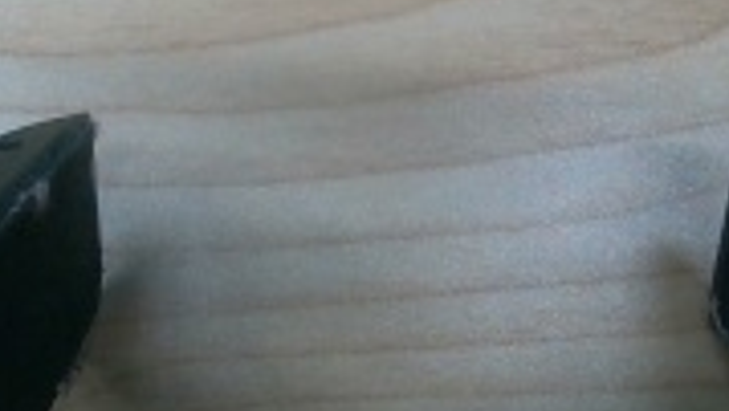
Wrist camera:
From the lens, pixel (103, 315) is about 4 inches away.
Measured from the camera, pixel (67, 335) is 3 inches away.
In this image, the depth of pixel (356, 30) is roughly 5 inches.
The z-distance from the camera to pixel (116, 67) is 5 inches.
